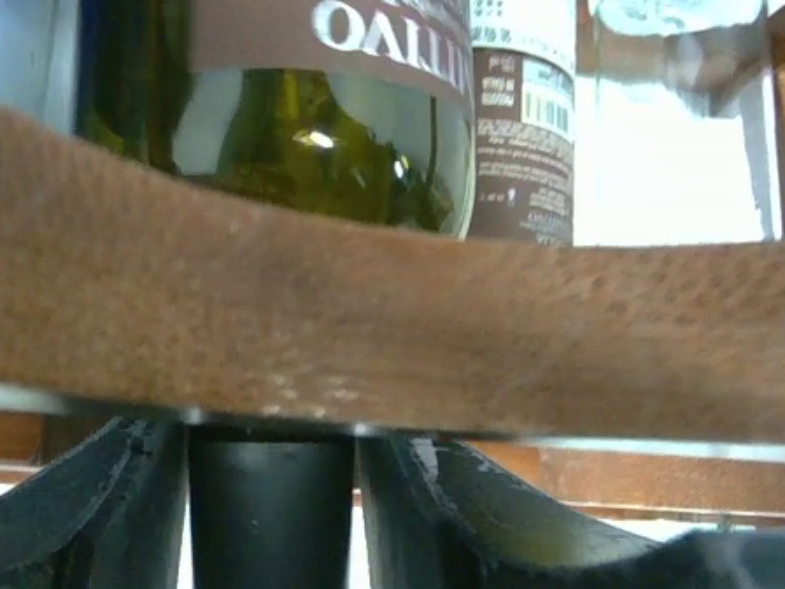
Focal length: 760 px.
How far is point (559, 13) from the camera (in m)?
0.269
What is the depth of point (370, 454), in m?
0.126
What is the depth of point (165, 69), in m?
0.111
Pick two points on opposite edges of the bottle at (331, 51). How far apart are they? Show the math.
Actual size ≈ 6.3 cm
Opposite edges: (81, 51), (468, 51)
Apparent size = 468 − 81 = 387 px
